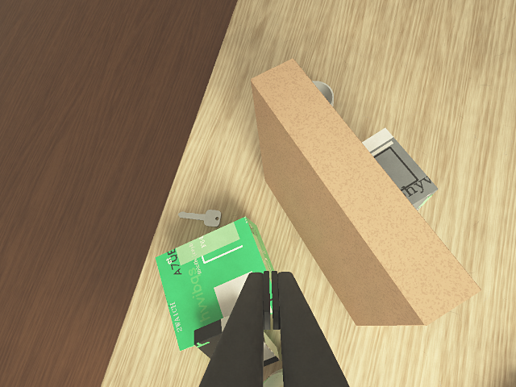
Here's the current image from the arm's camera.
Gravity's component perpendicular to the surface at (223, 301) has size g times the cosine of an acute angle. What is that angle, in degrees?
0
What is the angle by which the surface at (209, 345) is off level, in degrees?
56
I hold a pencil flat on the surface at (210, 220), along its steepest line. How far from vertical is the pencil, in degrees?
90
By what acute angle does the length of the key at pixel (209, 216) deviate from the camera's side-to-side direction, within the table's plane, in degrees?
9
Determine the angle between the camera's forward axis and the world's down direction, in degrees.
22
